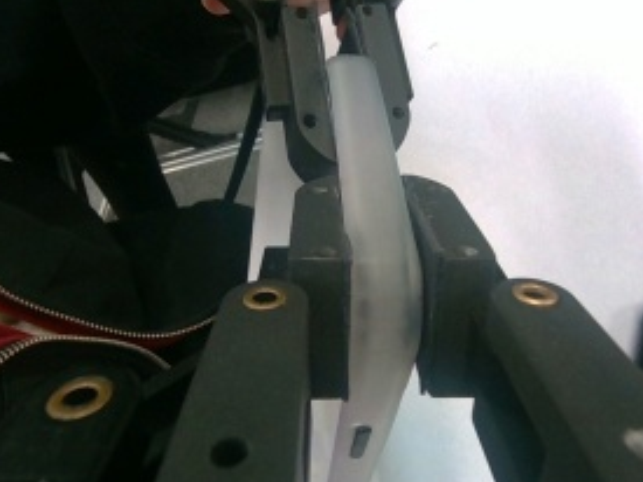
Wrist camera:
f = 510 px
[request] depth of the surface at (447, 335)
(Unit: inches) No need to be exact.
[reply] 3 in
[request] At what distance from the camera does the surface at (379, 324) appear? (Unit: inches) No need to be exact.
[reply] 3 in
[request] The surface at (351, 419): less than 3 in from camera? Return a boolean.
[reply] false
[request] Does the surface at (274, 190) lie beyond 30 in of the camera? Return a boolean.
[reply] false
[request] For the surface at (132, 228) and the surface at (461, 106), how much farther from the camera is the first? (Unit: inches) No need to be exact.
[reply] 2 in
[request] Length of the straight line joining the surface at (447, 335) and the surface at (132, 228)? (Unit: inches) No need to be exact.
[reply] 13 in
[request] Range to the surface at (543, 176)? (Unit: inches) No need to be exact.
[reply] 11 in
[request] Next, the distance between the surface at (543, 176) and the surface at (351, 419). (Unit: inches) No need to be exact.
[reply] 9 in
